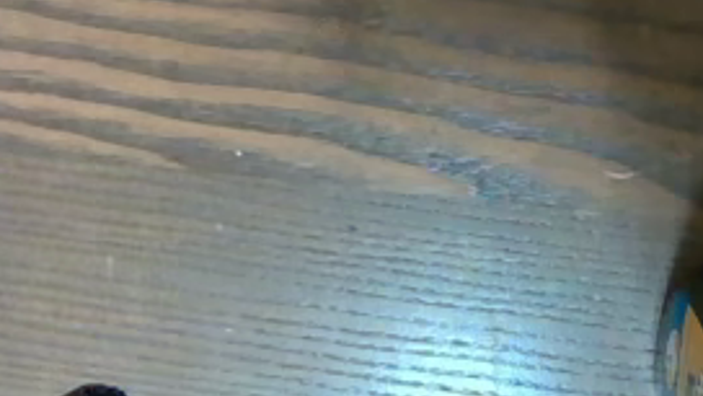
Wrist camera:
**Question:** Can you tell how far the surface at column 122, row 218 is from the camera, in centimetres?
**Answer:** 23 centimetres

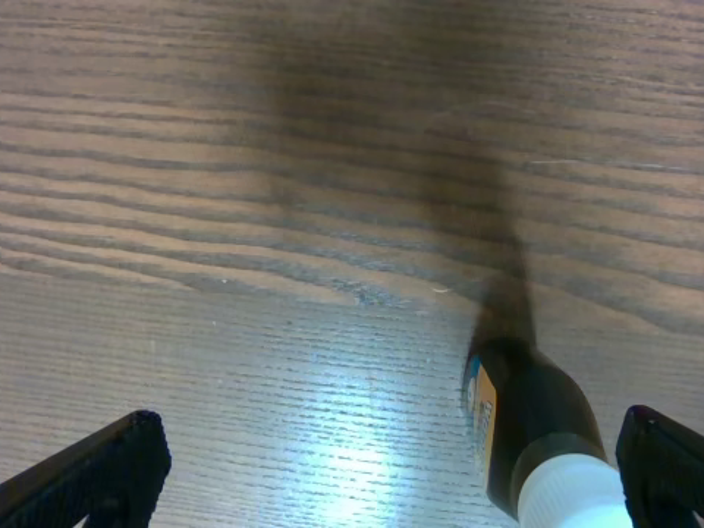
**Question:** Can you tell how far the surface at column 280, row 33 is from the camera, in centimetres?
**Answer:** 21 centimetres

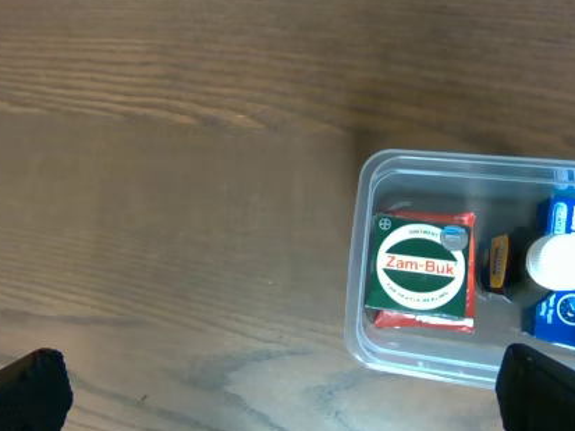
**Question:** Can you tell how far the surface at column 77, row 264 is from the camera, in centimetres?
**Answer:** 41 centimetres

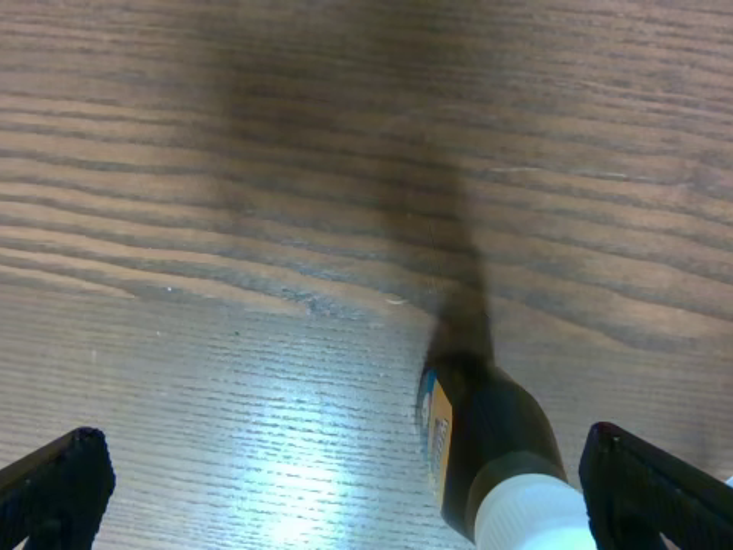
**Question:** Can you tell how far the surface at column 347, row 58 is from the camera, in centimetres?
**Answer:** 21 centimetres

